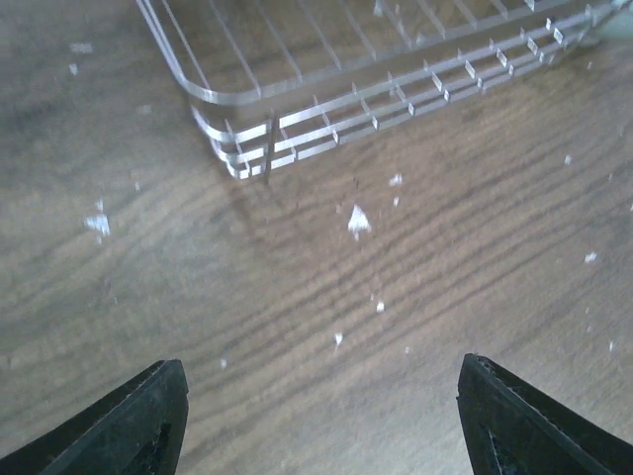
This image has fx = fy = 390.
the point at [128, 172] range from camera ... 0.251 m.
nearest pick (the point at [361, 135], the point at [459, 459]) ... The point at [459, 459].
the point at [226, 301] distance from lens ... 0.232 m.
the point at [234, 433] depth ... 0.209 m.
